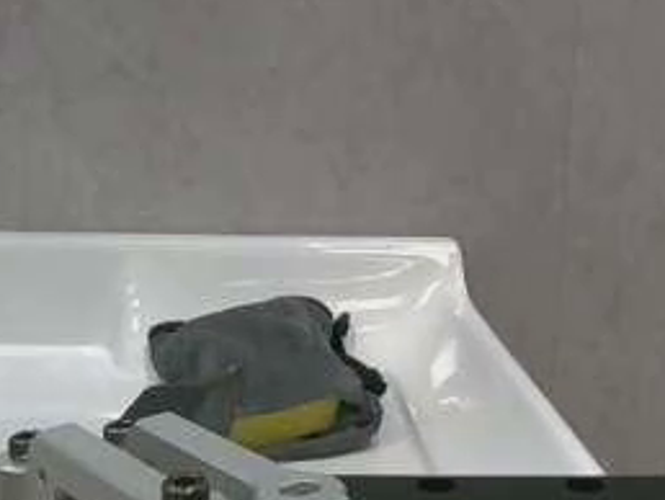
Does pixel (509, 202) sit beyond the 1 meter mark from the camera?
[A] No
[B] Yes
A
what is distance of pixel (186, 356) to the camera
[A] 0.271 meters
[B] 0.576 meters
B
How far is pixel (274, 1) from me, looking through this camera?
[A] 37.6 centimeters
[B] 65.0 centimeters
B
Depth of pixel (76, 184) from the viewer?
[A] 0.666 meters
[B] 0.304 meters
A
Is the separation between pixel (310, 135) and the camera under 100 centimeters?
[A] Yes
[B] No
A
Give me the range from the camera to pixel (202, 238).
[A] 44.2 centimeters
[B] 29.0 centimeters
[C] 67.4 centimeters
C
